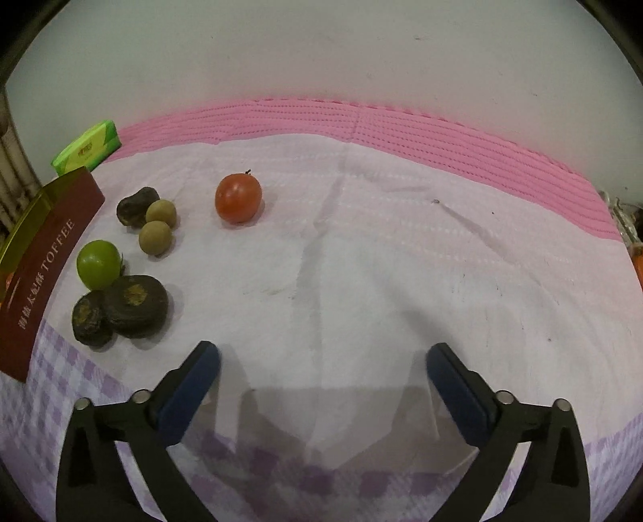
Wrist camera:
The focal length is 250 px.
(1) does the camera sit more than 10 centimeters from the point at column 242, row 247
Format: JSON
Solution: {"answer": true}
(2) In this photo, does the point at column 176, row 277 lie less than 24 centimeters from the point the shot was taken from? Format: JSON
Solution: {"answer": true}
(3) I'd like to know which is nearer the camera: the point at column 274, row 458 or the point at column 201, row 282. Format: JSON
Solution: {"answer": "point at column 274, row 458"}
